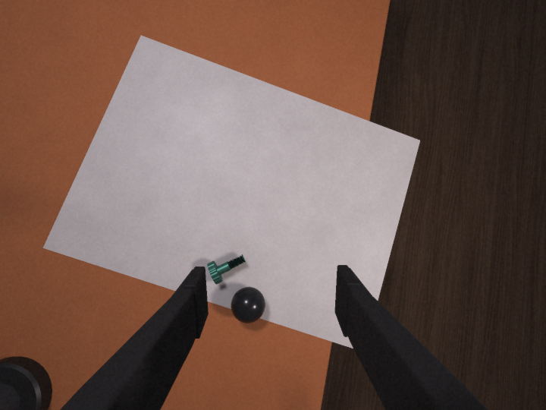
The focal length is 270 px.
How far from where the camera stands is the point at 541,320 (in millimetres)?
1395

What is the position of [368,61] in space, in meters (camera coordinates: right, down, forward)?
(0.148, -0.222, 0.424)

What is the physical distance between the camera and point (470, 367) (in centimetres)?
132.8

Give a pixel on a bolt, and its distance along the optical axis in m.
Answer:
[223, 268], 0.345 m

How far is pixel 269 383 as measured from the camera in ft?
1.16

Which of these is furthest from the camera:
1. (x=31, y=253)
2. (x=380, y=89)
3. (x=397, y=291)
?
(x=380, y=89)

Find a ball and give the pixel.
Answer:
[248, 304]

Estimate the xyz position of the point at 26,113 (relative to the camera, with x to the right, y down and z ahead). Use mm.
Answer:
(-328, -121, 363)

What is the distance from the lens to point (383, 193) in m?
0.40

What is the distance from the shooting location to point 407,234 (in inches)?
54.23

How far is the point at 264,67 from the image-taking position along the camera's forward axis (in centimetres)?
40.6

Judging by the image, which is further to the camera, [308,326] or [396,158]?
[396,158]

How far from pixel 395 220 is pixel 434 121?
1.36 metres

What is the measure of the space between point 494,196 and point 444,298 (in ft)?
2.01

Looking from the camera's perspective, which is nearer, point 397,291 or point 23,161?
point 23,161

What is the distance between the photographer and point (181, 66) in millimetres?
392

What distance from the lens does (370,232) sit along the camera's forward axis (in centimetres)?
39.1

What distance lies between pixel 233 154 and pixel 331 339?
11.22 inches

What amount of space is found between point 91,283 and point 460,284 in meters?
1.59
